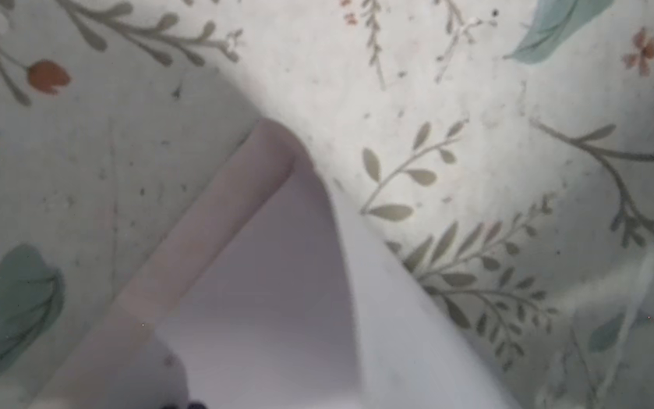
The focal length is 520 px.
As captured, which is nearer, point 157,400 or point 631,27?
point 157,400

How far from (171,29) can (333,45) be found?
32 millimetres

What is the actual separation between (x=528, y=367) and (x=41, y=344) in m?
0.112

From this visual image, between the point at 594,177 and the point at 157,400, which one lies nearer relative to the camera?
the point at 157,400

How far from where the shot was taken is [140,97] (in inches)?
3.28

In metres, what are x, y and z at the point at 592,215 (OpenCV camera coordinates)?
(0.059, 0.001, 0.147)

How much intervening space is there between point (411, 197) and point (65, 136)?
0.071 meters

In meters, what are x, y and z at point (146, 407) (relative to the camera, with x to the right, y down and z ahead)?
(-0.033, 0.034, 0.093)

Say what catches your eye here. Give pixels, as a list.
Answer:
- letter (282,316)

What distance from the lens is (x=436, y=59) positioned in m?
0.114

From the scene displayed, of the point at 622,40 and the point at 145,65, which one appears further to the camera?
the point at 622,40

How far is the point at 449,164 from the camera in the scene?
0.398 ft

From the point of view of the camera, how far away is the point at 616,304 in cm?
15.7

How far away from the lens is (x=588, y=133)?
0.141 m

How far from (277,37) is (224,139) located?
20 millimetres

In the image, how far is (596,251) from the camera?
150 millimetres

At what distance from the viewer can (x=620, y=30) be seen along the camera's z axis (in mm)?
140

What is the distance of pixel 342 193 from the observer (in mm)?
109
